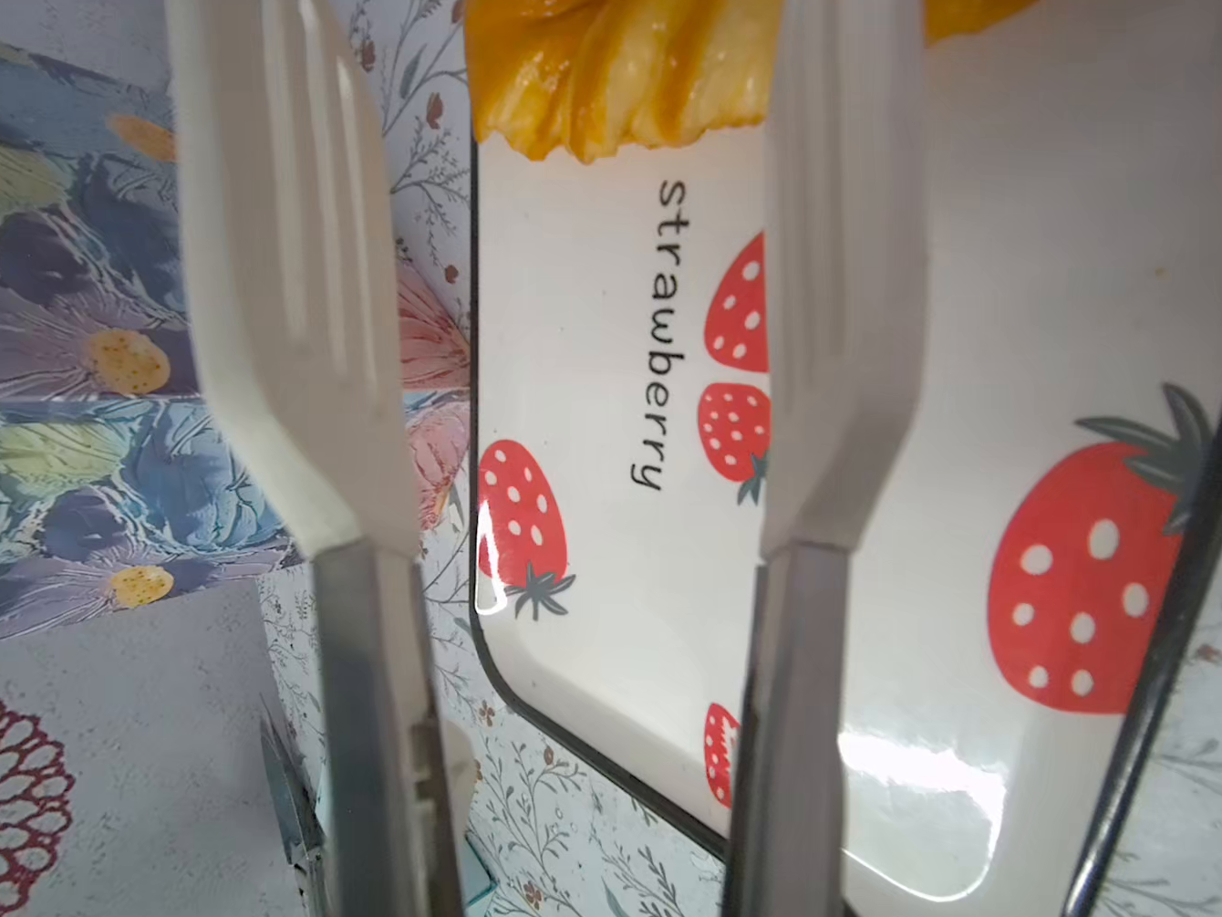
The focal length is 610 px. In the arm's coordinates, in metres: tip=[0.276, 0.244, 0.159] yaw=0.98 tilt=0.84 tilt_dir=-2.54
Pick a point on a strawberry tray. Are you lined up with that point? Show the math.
Strawberry tray: at (1108, 213)
Where the gripper would land if it went straight down: (907, 619)
Offset right in the image ≈ 0.035 m
Offset up in the image ≈ 0.103 m
Image right, in the arm's axes = (cos(yaw), sin(yaw)) = (cos(0.98), sin(0.98)) = (0.557, 0.830)
Image up, in the arm's axes = (-sin(yaw), cos(yaw)) = (-0.830, 0.557)
Move = offset right * image right + offset up * image up = 0.035 * (0.557, 0.830) + 0.103 * (-0.830, 0.557) = (-0.066, 0.086) m
Goal = tip + move = (0.276, 0.244) + (-0.066, 0.086) = (0.210, 0.330) m
Length of the move = sqrt((-0.066)^2 + 0.086^2) = 0.108 m
Lined up (within 0.02 m)? 0.108 >= 0.02, so no
